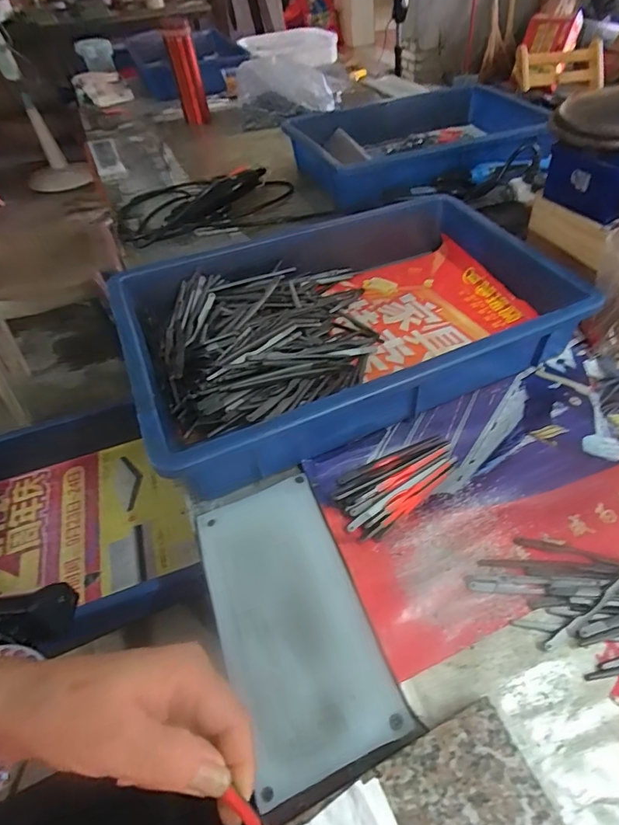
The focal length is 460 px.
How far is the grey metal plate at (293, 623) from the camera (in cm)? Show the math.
Edge pixels: (221, 505), (342, 772)
True size ≈ 20.4 cm
Size in pixels = √((342 - 221)² + (772 - 505)²) = 293 px
Distance from the camera = focal length · true size / size in pixels = 460 · 20.4 / 293 = 32.0 cm
